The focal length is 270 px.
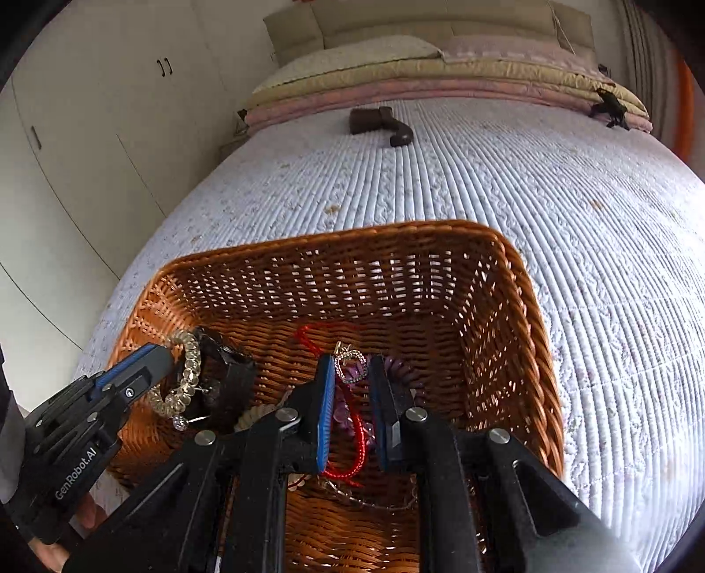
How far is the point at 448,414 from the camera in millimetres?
137

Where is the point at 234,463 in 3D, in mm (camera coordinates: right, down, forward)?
(-34, 49, 62)

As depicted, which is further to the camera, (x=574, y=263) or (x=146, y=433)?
(x=574, y=263)

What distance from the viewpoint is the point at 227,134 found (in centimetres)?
143.9

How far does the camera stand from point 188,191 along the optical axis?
122.9cm

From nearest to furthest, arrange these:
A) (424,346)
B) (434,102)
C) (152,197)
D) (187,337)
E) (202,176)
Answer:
(187,337) < (424,346) < (434,102) < (152,197) < (202,176)

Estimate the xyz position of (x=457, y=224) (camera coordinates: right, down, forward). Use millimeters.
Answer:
(63, -41, 148)

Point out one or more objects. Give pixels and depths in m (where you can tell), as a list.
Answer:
- basket (520, 309): 0.106 m
- red cord (359, 437)

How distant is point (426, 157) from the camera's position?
0.366 m

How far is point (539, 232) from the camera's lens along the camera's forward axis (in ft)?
0.715

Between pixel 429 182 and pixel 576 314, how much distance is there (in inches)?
9.24

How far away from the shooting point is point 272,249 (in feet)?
0.590

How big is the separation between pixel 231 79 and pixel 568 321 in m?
2.050

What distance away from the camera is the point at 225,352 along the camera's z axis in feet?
0.472

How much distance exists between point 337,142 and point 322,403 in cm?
53.6

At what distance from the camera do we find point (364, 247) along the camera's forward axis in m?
0.165

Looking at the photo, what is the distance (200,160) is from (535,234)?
5.469 ft

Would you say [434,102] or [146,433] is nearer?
[146,433]
